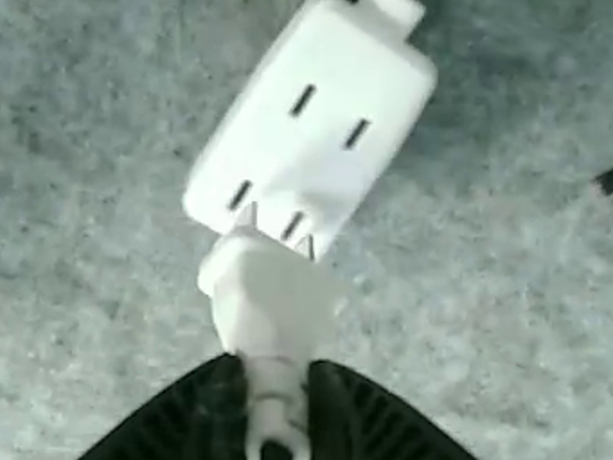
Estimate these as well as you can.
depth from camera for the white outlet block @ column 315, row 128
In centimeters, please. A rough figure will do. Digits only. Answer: 15
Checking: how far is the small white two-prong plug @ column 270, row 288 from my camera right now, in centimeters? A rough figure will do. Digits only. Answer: 13
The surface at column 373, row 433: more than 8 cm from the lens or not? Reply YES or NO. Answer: YES.
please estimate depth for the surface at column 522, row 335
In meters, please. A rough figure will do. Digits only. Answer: 0.19
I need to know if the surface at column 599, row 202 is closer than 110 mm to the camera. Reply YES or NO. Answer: NO.
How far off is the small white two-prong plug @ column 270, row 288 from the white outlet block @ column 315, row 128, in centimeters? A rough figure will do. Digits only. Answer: 3
